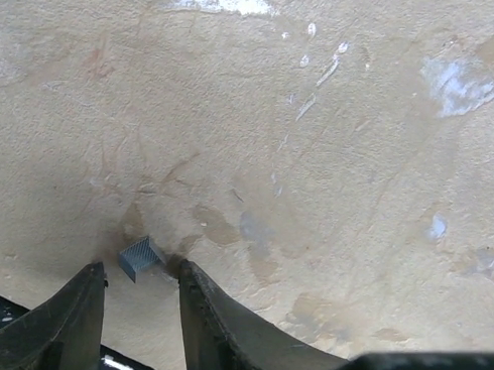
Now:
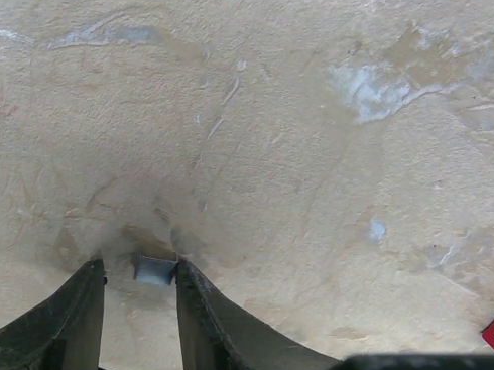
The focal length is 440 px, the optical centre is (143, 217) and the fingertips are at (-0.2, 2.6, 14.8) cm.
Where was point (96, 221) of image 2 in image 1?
[168, 198]
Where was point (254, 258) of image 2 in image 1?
[316, 249]
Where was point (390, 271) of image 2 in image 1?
[442, 272]
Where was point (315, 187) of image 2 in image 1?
[388, 178]
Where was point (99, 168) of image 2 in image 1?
[183, 142]
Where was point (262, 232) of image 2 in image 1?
[329, 222]
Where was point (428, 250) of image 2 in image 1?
[481, 252]
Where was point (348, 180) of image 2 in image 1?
[420, 175]
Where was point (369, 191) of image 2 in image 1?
[437, 186]
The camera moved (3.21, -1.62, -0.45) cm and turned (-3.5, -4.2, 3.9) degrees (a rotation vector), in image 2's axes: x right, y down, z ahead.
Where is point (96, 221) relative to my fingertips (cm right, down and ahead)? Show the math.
Match in image 1: (168, 198)
Lens distortion: small
Corrected for the turn = (168, 198) rotated by (3.5, 4.2, -3.9) degrees = (198, 168)
Disparity in x = 198 - 96 = 102 px
Pixels from centre = 198 - 143 = 55 px
Depth = (focal length × move right - pixels from centre × move ahead) / disparity = (440 × 3.21 - 55 × (-0.45)) / 102 = (1412.4 - (-24.75)) / 102 = 1437.15 / 102 = 14.1 cm
Right of the camera = (x - centre x) × depth / focal length = (96 - 143) × 14.1 / 440 = -1.5 cm
Down from the camera = (y - centre y) × depth / focal length = (221 - 217) × 14.1 / 440 = 0.1 cm
Offset = (right, down, depth) - fingertips = (-1.5, 0.1, 14.1) - (-0.2, 2.6, 14.8) = (-1.3, -2.5, -0.7) cm
Would closing now pinch that exact spot? no
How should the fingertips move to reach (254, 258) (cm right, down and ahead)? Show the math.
Match in image 1: (316, 249)
Lens distortion: small
Corrected for the turn = (316, 249) rotated by (3.5, 4.2, -3.9) degrees = (355, 209)
Disparity in x = 355 - 254 = 101 px
Pixels from centre = 355 - 143 = 212 px
Depth = (focal length × move right - pixels from centre × move ahead) / disparity = (440 × 3.21 - 212 × (-0.45)) / 101 = (1412.4 - (-95.4)) / 101 = 1507.8 / 101 = 14.9 cm
Right of the camera = (x - centre x) × depth / focal length = (254 - 143) × 14.9 / 440 = 3.8 cm
Down from the camera = (y - centre y) × depth / focal length = (258 - 217) × 14.9 / 440 = 1.4 cm
Offset = (right, down, depth) - fingertips = (3.8, 1.4, 14.9) - (-0.2, 2.6, 14.8) = (4.0, -1.2, 0.1) cm
Would closing now pinch that exact spot? maybe
